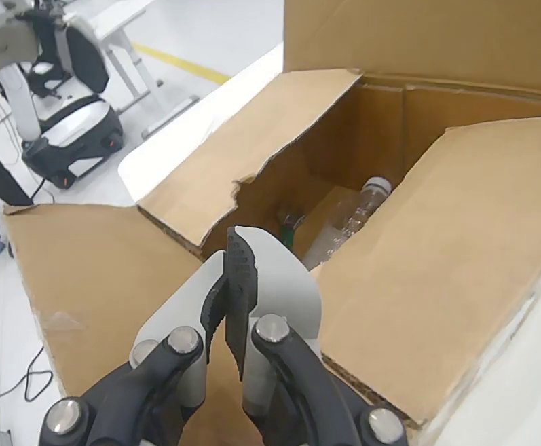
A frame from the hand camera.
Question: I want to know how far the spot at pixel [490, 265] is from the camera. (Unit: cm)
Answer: 17.7 cm.

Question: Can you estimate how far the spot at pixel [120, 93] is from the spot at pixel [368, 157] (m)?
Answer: 2.886 m.

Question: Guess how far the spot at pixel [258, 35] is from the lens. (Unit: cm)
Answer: 264.9 cm.

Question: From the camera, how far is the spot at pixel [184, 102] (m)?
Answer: 2.312 m.

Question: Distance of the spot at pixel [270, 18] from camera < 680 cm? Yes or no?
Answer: Yes.

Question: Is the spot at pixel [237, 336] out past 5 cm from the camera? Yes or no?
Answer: Yes.

